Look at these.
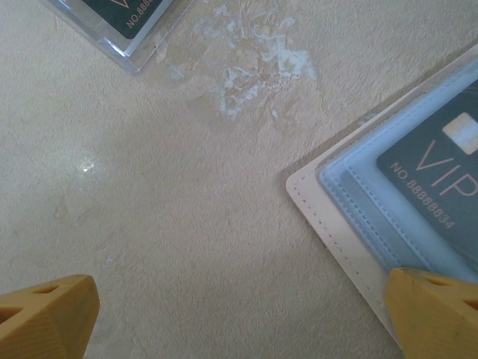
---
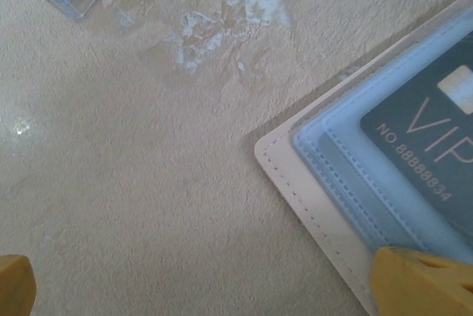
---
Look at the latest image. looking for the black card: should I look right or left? right
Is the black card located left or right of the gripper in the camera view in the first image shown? right
